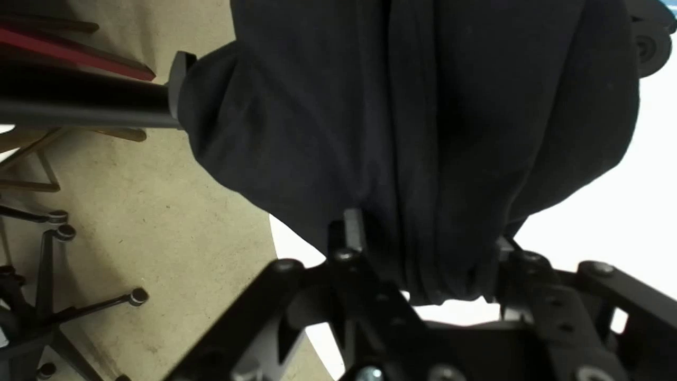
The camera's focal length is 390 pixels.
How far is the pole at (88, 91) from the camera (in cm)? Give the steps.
Real size ~ 2.7 cm
Edges: (87, 125), (90, 73)
Apparent size = sqrt((90 - 87)**2 + (125 - 73)**2) = 52 px
Depth = focal length * real size / apparent size = 390 * 2.7 / 52 = 20.2 cm
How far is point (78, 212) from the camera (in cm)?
150.6
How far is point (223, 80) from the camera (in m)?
0.212
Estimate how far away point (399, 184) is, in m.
0.137
